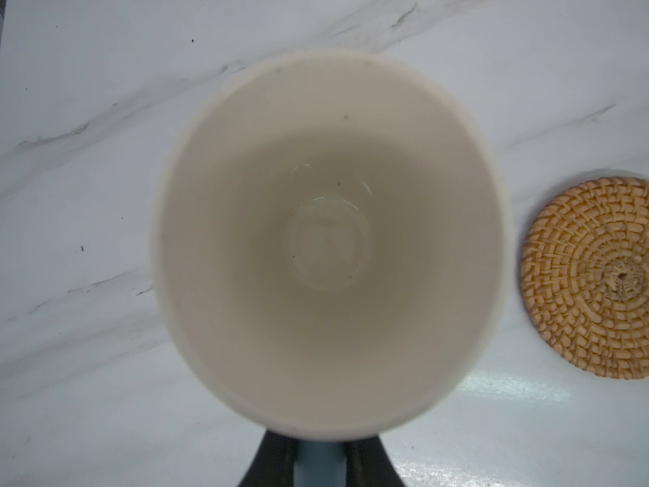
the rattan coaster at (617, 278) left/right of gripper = right
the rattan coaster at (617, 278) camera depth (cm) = 15.6
